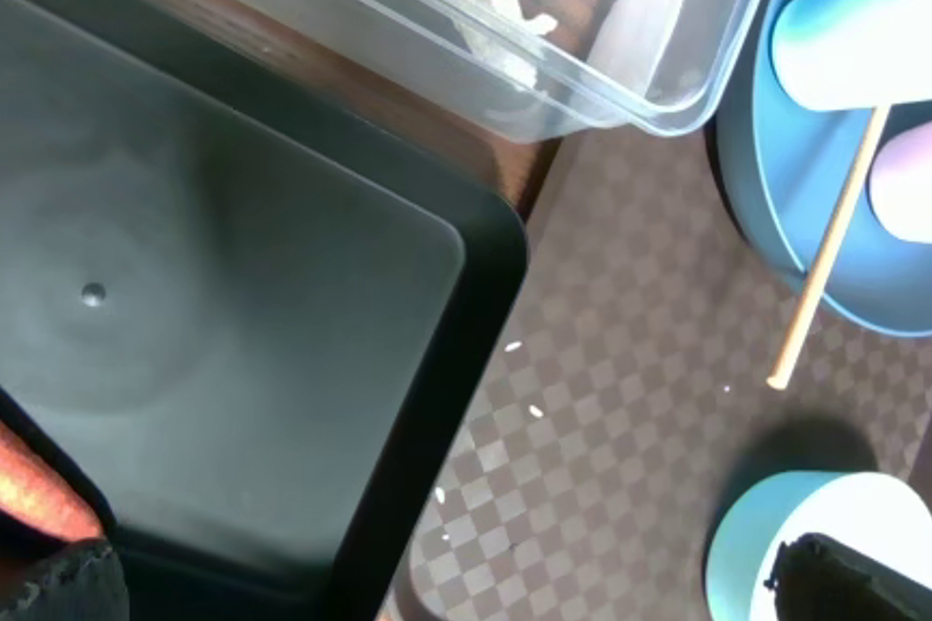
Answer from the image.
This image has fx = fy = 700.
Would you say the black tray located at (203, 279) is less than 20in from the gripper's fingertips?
yes
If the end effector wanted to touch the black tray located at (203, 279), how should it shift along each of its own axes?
left by 3.5in, then down by 1.1in, then forward by 6.8in
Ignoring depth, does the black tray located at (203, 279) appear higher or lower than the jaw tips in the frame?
higher
